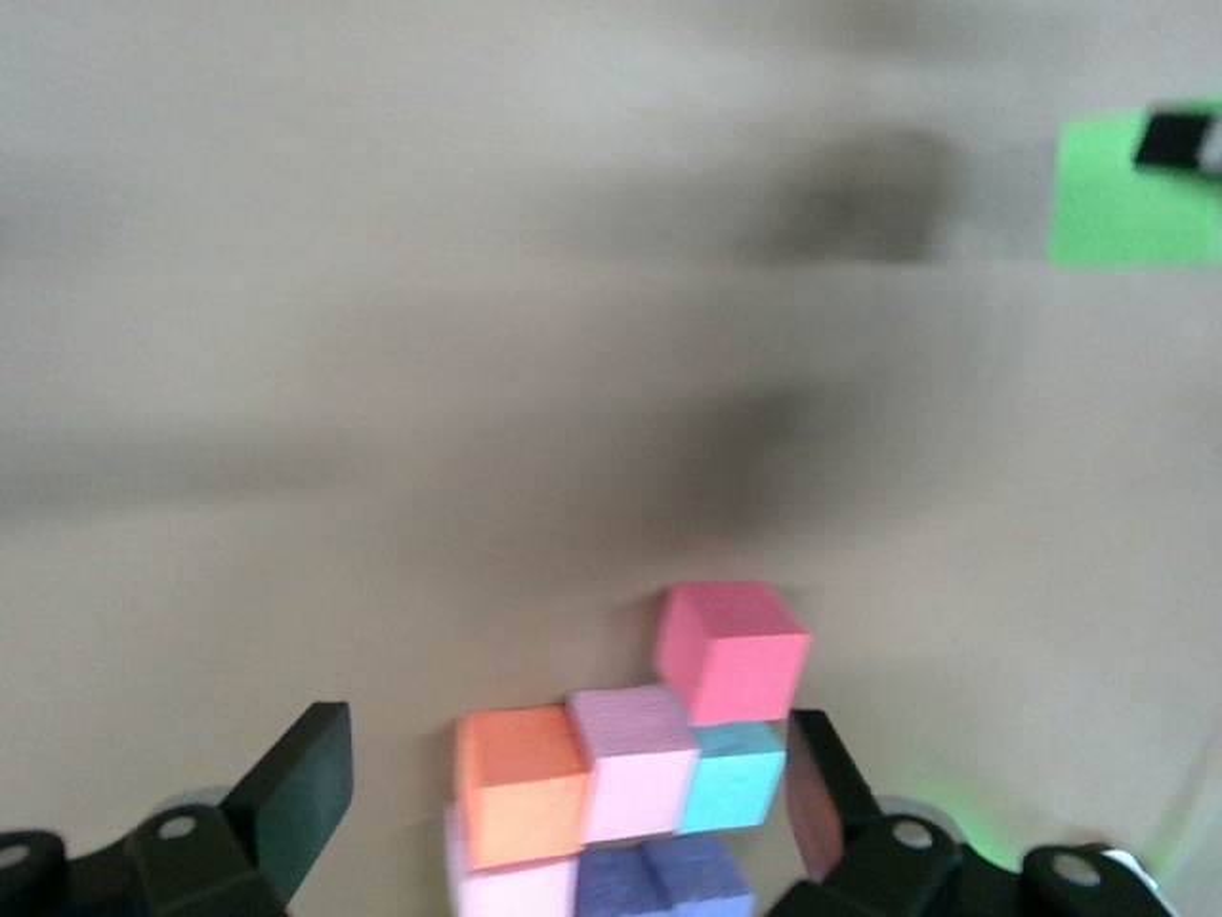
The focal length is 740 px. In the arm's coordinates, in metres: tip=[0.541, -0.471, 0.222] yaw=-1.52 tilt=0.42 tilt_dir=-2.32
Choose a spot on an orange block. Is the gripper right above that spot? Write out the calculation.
Orange block: at (524, 768)
Where the gripper would land: (457, 427)
Error right in the picture ≈ 0.014 m
Error up in the picture ≈ -0.187 m
Picture right, in the arm's axes = (cos(yaw), sin(yaw)) = (cos(-1.52), sin(-1.52)) = (0.051, -0.999)
Picture up, in the arm's axes = (-sin(yaw), cos(yaw)) = (0.999, 0.051)
Move = error right × picture right + error up × picture up = 0.014 × (0.051, -0.999) + (-0.187) × (0.999, 0.051) = (-0.186, -0.024) m
Goal = tip + move = (0.541, -0.471) + (-0.186, -0.024) = (0.355, -0.495) m
Length of the move = √((-0.186)² + (-0.024)²) = 0.188 m
Lined up (within 0.02 m)? 0.188 ≥ 0.02, so no
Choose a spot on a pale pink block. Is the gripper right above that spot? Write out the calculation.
Pale pink block: at (531, 889)
Where the gripper would land: (457, 427)
Error right in the picture ≈ 0.011 m
Error up in the picture ≈ -0.266 m
Picture right, in the arm's axes = (cos(yaw), sin(yaw)) = (cos(-1.52), sin(-1.52)) = (0.051, -0.999)
Picture up, in the arm's axes = (-sin(yaw), cos(yaw)) = (0.999, 0.051)
Move = error right × picture right + error up × picture up = 0.011 × (0.051, -0.999) + (-0.266) × (0.999, 0.051) = (-0.265, -0.025) m
Goal = tip + move = (0.541, -0.471) + (-0.265, -0.025) = (0.276, -0.496) m
Length of the move = √((-0.265)² + (-0.025)²) = 0.266 m
Lined up (within 0.02 m)? 0.266 ≥ 0.02, so no
